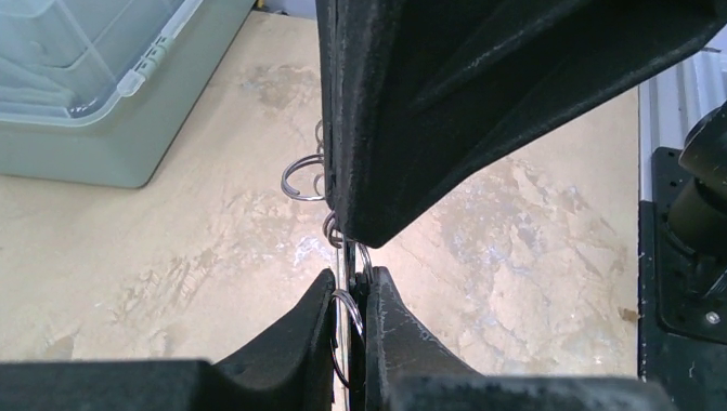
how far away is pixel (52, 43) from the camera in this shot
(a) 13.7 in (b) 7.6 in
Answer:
(a) 13.7 in
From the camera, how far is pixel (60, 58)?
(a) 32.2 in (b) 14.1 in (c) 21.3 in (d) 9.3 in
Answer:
(b) 14.1 in
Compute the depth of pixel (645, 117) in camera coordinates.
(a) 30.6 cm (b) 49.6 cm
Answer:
(b) 49.6 cm
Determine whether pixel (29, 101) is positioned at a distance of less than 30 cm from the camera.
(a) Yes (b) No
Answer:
(b) No
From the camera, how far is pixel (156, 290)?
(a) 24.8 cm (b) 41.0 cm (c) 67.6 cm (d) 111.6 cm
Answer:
(b) 41.0 cm
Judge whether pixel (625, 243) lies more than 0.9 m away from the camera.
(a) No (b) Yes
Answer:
(a) No
